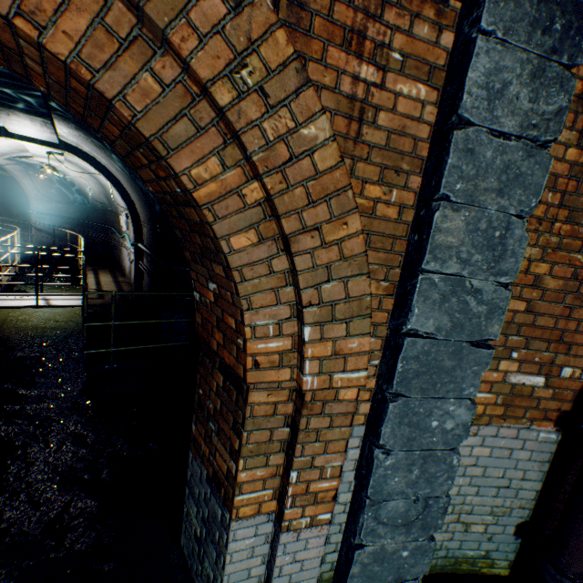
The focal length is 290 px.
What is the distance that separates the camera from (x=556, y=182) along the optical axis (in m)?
1.89

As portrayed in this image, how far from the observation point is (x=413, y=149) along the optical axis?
1.65 m

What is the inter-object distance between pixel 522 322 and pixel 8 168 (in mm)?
19966

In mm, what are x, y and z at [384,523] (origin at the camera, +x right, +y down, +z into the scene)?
(643, 1595, 2006)

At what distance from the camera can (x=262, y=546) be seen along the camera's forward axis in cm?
206

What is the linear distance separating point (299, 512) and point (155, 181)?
222cm

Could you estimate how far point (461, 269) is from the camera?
168 centimetres

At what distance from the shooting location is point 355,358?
169cm

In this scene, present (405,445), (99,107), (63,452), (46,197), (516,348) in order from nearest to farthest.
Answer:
(99,107)
(405,445)
(516,348)
(63,452)
(46,197)

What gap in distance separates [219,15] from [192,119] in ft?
1.21

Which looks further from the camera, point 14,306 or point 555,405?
point 14,306

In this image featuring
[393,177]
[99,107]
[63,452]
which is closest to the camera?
[99,107]

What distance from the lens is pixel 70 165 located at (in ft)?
36.3

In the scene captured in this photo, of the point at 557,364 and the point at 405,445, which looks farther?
the point at 557,364

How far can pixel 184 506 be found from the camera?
2.67 metres

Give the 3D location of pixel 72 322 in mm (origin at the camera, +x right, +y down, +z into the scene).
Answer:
(-6547, 912, 8711)

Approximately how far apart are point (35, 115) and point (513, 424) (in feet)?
23.6

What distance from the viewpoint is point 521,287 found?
2.03 m

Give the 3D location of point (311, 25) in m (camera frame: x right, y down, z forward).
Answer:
(0.09, -1.22, 1.33)

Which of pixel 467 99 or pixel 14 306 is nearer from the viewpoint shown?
pixel 467 99

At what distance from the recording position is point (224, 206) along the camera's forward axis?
140 cm

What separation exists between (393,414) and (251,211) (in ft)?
4.84

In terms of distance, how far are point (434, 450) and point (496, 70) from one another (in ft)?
7.31
